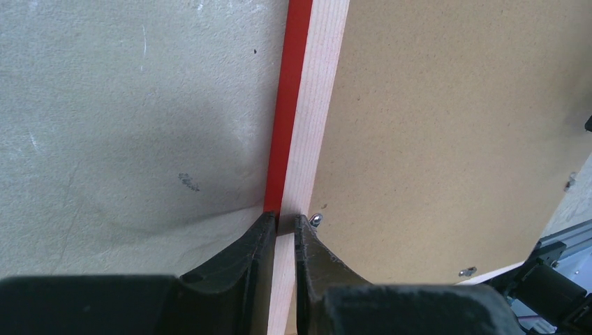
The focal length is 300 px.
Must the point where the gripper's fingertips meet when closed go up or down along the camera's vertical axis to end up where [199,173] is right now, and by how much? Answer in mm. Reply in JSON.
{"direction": "up", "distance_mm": 23}

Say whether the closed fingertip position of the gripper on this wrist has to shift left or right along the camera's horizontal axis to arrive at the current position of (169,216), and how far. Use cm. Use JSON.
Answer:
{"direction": "left", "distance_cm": 5.3}

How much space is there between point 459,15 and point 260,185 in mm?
139

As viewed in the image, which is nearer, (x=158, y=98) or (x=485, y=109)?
(x=158, y=98)

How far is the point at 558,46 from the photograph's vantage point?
0.708ft

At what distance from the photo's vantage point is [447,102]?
0.618ft

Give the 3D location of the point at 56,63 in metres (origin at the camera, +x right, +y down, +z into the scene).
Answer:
(-0.079, -0.035, 0.096)

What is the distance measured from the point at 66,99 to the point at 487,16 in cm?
20.9

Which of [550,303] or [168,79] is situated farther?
[550,303]

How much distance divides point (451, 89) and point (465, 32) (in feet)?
0.107

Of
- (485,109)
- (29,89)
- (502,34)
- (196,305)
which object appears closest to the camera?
(196,305)

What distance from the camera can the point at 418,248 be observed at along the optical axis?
0.253 metres

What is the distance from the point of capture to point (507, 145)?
0.806 ft

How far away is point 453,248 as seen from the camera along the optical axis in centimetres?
28.3

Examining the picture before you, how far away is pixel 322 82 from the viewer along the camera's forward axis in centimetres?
12.6

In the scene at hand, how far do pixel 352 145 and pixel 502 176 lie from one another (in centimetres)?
18.3

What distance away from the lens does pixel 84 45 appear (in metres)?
0.097

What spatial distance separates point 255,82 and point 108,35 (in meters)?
0.054

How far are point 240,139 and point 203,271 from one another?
73mm

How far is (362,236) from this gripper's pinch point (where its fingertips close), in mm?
83

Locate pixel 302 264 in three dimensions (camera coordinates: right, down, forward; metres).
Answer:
(0.001, 0.027, 0.084)

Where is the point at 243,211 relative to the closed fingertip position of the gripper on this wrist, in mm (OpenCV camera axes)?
(-22, -3, 8)

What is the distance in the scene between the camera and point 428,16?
150 mm

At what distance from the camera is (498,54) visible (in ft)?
0.623

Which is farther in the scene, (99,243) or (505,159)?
(505,159)

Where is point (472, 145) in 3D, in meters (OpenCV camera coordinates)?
(0.129, -0.019, 0.224)

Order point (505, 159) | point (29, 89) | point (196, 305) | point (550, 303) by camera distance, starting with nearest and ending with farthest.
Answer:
point (196, 305)
point (29, 89)
point (505, 159)
point (550, 303)
